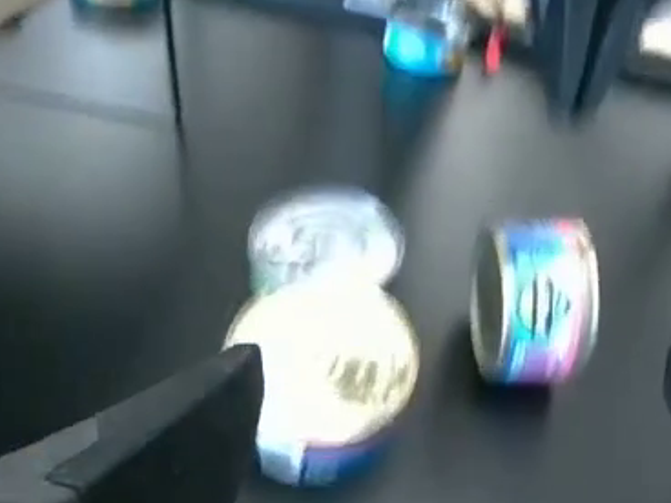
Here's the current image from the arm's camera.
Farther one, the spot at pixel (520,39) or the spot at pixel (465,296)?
I think the spot at pixel (520,39).
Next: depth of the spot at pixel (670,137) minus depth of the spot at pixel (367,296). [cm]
24.2 centimeters farther.
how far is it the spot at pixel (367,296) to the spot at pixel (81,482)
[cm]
About 22.0 centimeters apart.
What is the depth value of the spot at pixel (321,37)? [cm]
Roughly 59.1 centimeters from the viewpoint.
